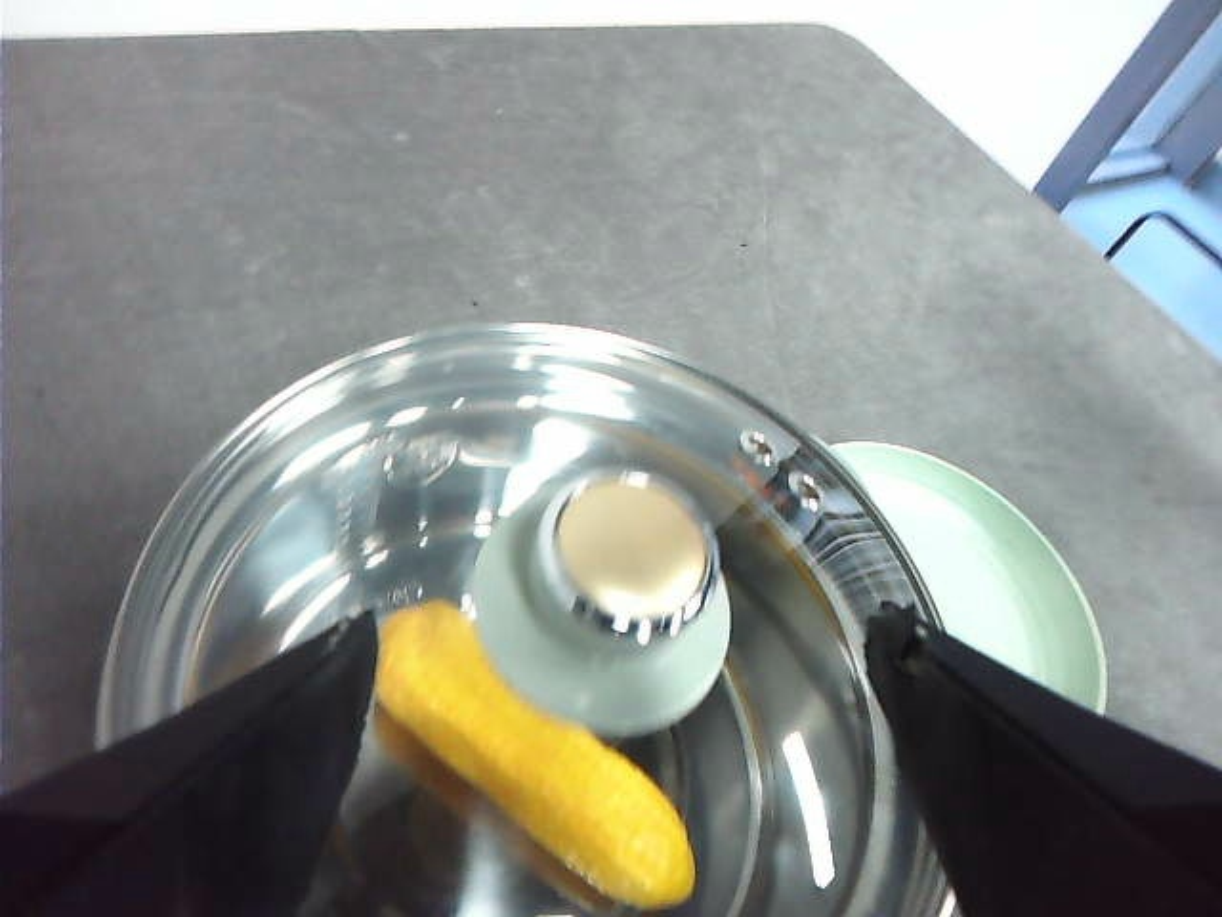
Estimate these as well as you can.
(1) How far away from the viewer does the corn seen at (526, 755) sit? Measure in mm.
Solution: 280 mm.
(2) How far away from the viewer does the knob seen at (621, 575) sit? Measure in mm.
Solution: 205 mm.
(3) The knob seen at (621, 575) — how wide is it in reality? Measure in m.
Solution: 0.045 m.
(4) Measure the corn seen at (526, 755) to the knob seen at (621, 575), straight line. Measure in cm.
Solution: 10.6 cm.
